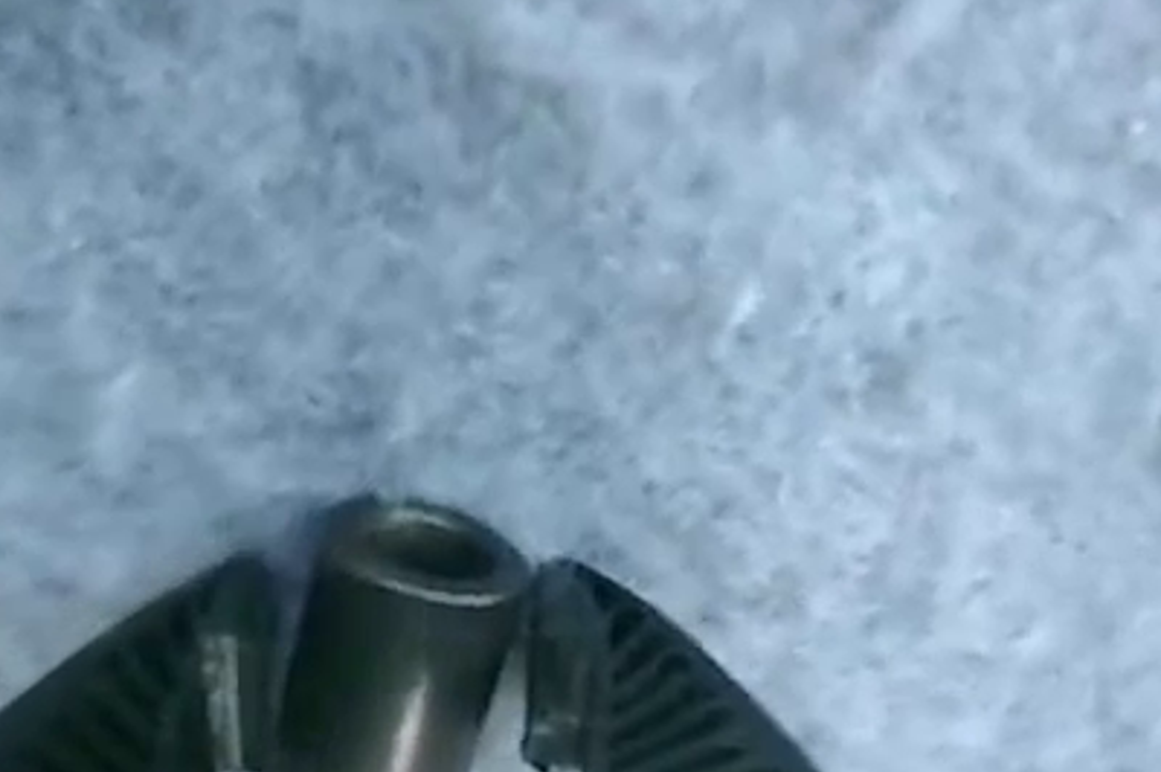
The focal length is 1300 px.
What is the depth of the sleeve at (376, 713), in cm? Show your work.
Real size: about 1.7 cm
Endpoints: (286, 691), (477, 738)
Size in the image = sqrt((477 - 286)^2 + (738 - 691)^2) = 197 px
Depth = focal length * real size / size in the image = 1300 * 1.7 / 197 = 11.2 cm
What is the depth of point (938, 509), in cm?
12.3
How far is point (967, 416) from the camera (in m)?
0.120
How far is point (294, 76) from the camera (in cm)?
10.8
